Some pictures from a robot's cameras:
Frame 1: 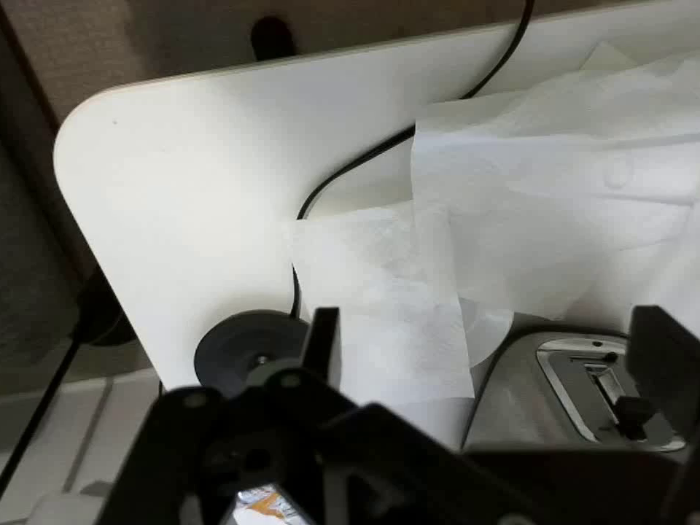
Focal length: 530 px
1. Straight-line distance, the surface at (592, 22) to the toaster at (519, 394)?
roughly 14.2 inches
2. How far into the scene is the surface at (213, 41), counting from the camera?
About 39.5 inches.
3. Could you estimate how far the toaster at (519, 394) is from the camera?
Close to 22.0 inches.
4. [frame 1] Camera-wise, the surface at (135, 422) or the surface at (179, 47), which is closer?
The surface at (179, 47) is closest.
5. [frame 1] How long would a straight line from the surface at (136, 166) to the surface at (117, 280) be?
It's about 4.9 inches.
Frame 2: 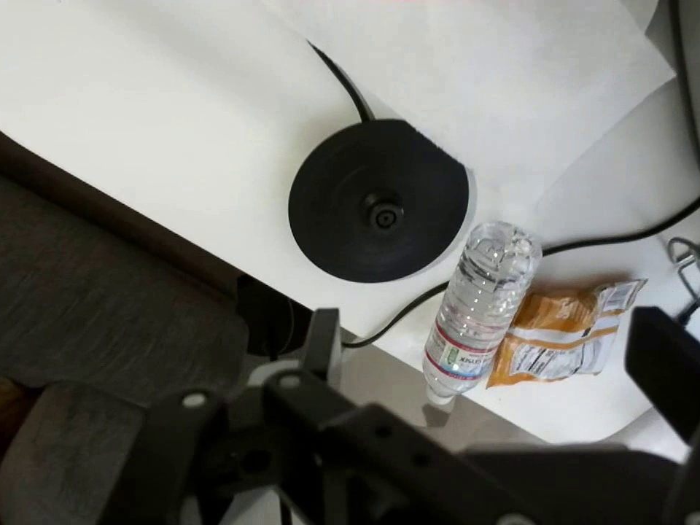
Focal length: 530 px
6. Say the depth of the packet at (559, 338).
Depth: 20.4 inches.
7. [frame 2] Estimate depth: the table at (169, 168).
15.7 inches, roughly.
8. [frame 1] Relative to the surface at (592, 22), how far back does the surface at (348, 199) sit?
My estimate is 3.1 inches.
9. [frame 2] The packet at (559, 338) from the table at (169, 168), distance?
Just about 15.2 inches.
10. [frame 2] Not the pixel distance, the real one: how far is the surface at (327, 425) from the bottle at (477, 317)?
Just about 14.7 inches.
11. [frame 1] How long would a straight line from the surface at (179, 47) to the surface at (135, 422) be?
Somewhere around 41.8 inches.
